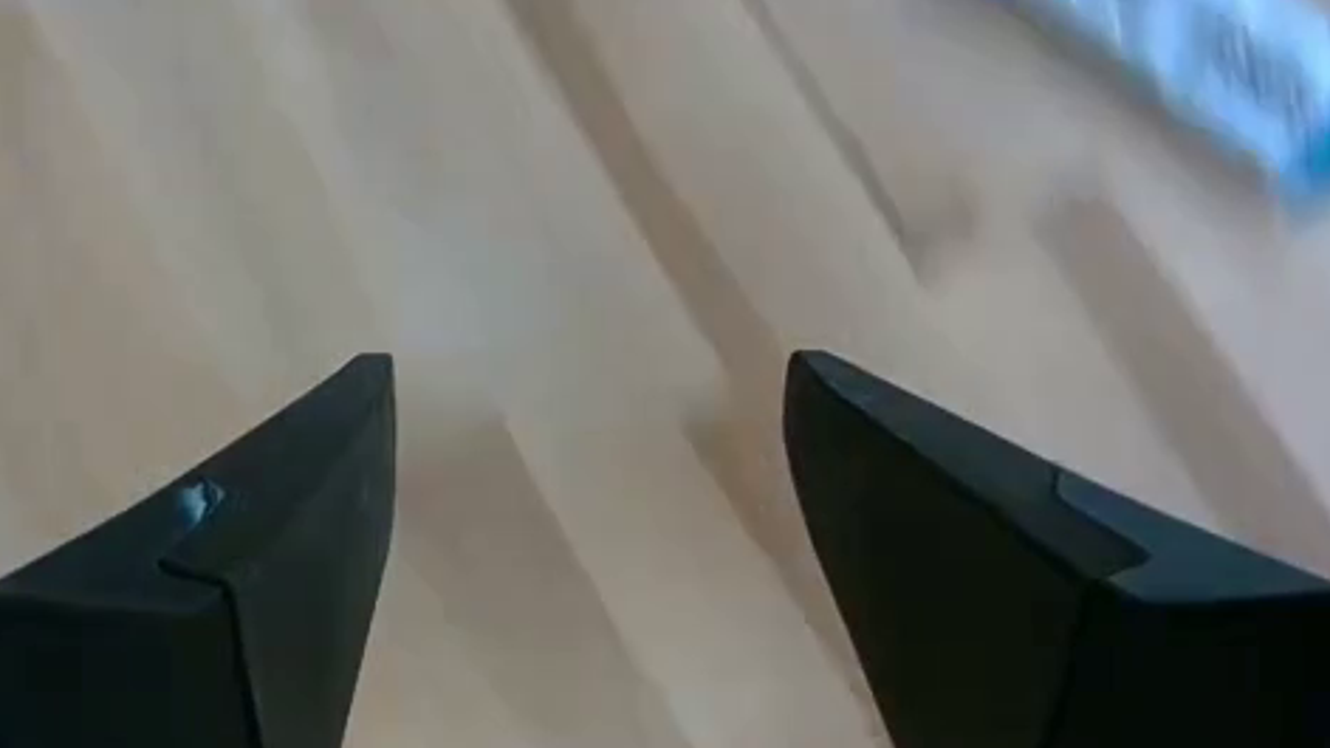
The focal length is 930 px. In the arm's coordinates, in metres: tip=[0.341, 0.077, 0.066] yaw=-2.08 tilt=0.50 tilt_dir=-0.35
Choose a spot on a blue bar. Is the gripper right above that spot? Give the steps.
Blue bar: pixel (1184, 12)
Where the gripper would land: (616, 390)
Error right in the image ≈ 0.111 m
Error up in the image ≈ 0.074 m
Image right, in the arm's axes = (cos(yaw), sin(yaw)) = (cos(-2.08), sin(-2.08)) = (-0.487, -0.873)
Image up, in the arm's axes = (-sin(yaw), cos(yaw)) = (0.873, -0.487)
Move = error right × image right + error up × image up = 0.111 × (-0.487, -0.873) + 0.074 × (0.873, -0.487) = (0.011, -0.133) m
Target = tip + move = (0.341, 0.077) + (0.011, -0.133) = (0.352, -0.056) m
Length of the move = √(0.011² + (-0.133)²) = 0.133 m
Lined up (within 0.02 m)? 0.133 ≥ 0.02, so no
